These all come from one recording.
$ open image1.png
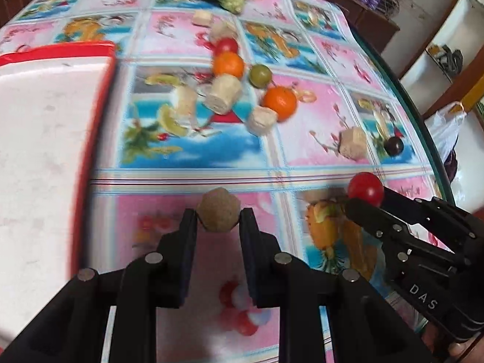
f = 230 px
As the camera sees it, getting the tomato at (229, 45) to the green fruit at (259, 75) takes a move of 0.031 m right, 0.038 m down and 0.006 m back.
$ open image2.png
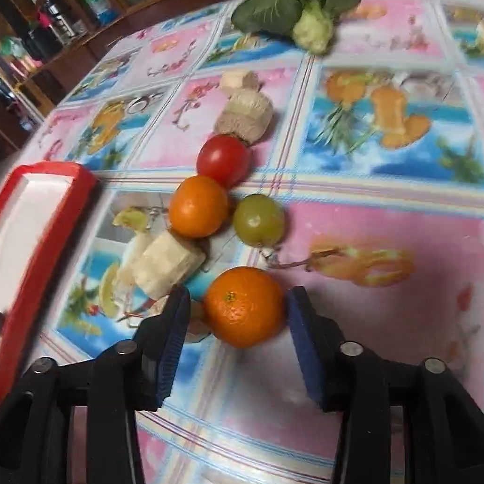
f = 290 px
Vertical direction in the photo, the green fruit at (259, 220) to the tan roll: up.
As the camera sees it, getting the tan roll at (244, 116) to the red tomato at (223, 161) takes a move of 0.012 m left, 0.030 m down and 0.009 m back.
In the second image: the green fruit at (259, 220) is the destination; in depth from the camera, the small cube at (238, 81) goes closer
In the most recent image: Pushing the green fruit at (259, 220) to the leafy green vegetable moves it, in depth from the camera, farther
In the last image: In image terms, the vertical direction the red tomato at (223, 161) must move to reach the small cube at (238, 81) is up.
